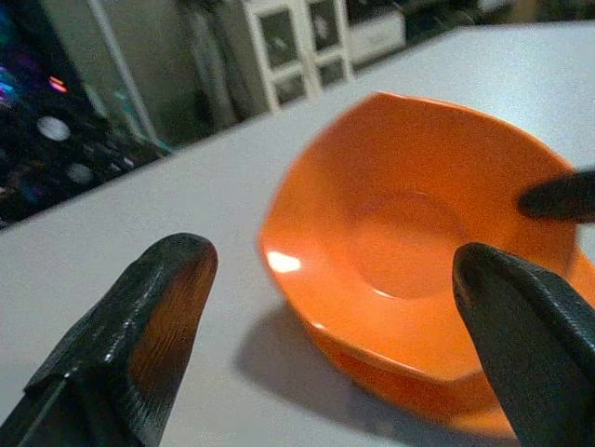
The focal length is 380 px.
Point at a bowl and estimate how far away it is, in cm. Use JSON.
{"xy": [325, 241], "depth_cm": 27.4}
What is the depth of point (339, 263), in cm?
27.2
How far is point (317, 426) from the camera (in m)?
0.211
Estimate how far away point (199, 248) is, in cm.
9.0
